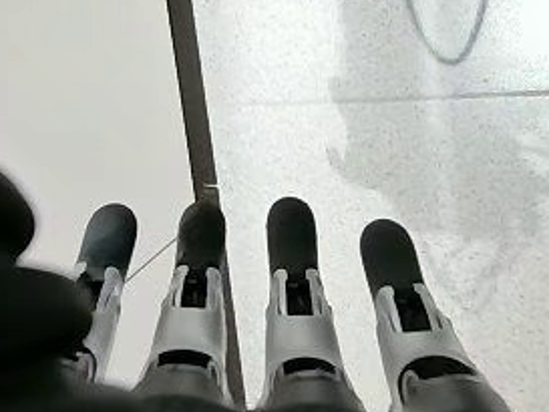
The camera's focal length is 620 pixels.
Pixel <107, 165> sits 500mm from the camera.
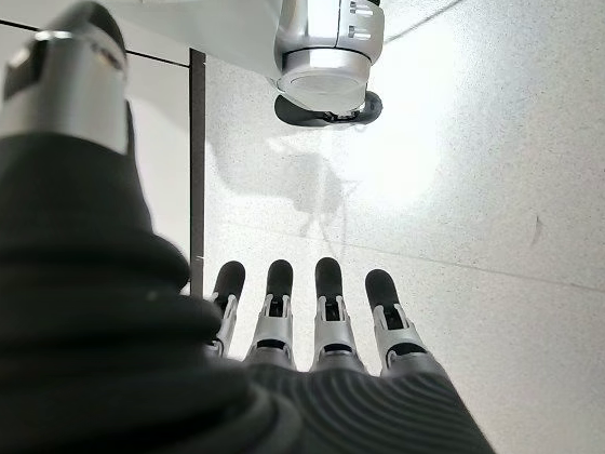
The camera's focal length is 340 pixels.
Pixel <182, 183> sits 586mm from the camera.
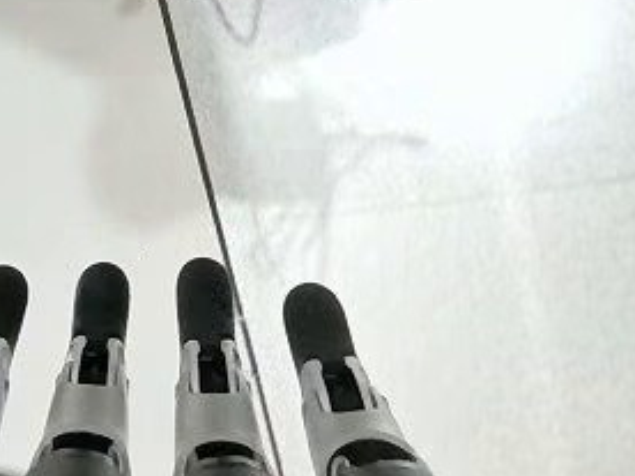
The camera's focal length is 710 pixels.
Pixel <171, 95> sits 533mm from the camera.
